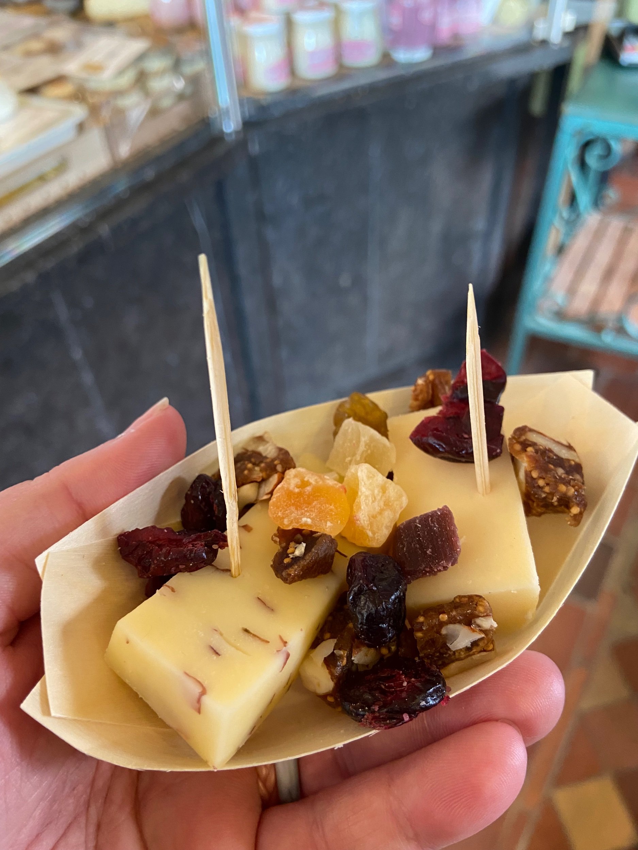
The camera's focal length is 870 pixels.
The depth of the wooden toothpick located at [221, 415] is 15 cm.
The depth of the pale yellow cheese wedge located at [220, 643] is 14 cm.
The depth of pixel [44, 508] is 17 cm.
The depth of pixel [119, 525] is 16 cm.
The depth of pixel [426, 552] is 15 cm.
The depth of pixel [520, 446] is 16 cm.
